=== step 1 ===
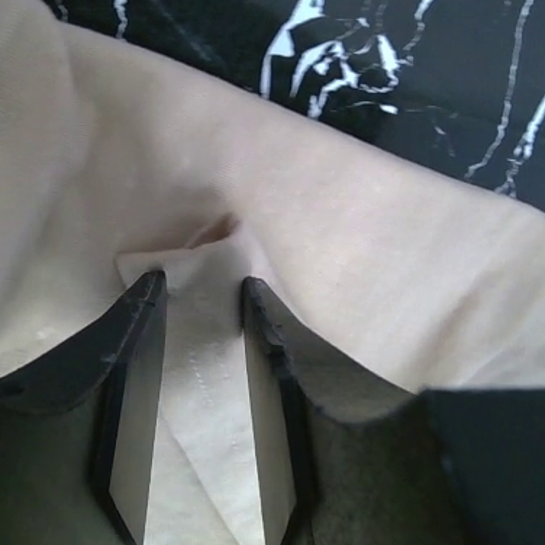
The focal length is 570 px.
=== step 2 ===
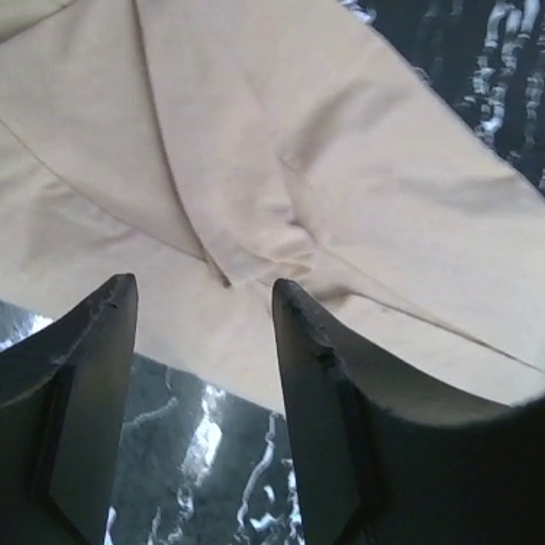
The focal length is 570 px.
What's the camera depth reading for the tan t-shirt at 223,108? The depth is 30 cm.
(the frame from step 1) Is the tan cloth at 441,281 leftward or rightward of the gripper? Right for the tan cloth at 441,281.
